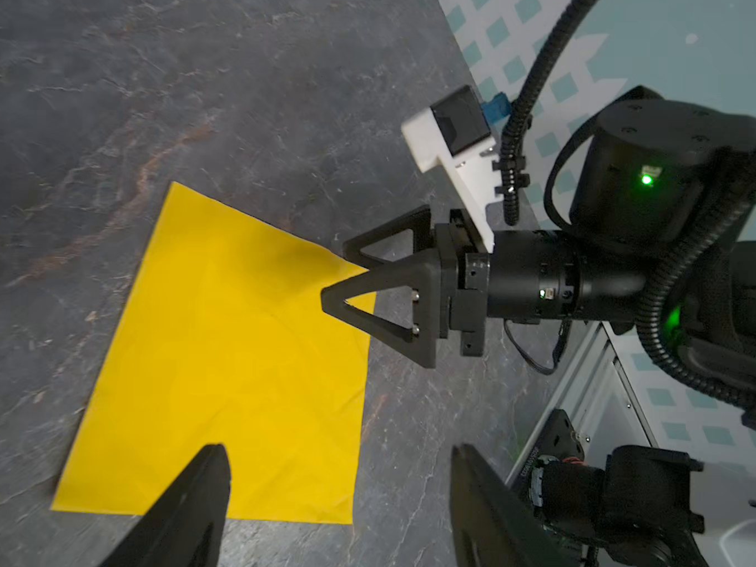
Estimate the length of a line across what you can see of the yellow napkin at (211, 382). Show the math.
Real size ≈ 20.1 cm
Edges: (111, 345), (359, 438)
Size in the image = √((359 − 111)² + (438 − 345)²) = 265 px
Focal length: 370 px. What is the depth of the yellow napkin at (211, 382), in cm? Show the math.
Depth = focal length × real size / size in the image = 370 × 20.1 / 265 = 28.1 cm
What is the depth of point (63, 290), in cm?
22.8
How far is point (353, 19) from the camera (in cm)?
44.8
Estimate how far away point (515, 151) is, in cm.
22.8
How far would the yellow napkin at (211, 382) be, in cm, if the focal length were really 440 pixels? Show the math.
Depth = focal length × real size / size in the image = 440 × 20.1 / 265 = 33.4 cm
